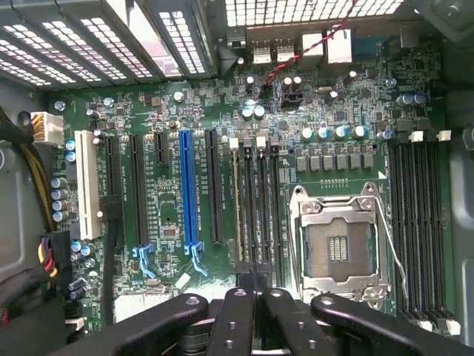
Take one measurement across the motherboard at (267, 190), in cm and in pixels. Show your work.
Actual span: about 31.5 cm
Edge pixels: (58, 197), (448, 184)
Span in the image = sqrt((448 - 58)^2 + (197 - 184)^2) = 390 px
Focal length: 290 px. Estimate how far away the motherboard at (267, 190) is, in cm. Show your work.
Distance from the camera = focal length * actual span / span in the image = 290 * 31.5 / 390 = 23.4 cm
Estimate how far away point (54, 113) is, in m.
0.244
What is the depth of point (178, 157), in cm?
23.9
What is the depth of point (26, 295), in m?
0.187
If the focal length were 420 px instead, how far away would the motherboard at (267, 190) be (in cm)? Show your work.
Distance from the camera = focal length * actual span / span in the image = 420 * 31.5 / 390 = 33.9 cm
